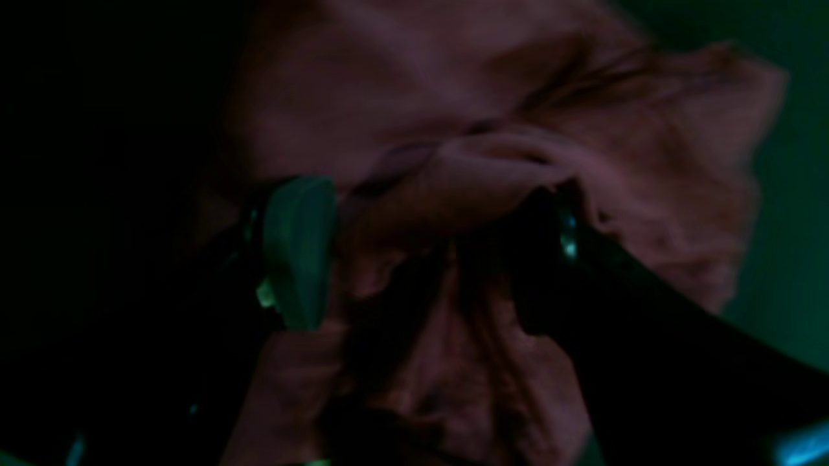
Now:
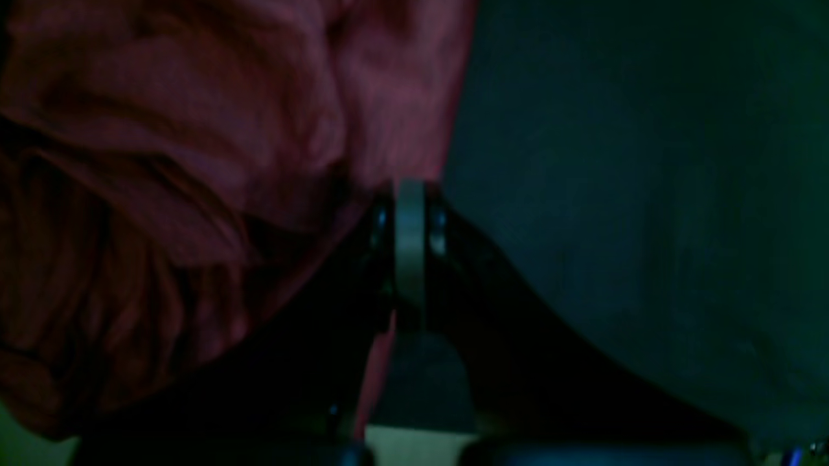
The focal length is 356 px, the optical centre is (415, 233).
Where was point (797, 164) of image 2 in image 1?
[803, 305]
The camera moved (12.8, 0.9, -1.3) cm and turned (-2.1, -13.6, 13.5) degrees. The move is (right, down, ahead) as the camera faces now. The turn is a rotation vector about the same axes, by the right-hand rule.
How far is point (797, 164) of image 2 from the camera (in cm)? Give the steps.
Match in image 1: (803, 305)
Lens distortion: too large to triangulate
Estimated depth ~ 19.5 cm
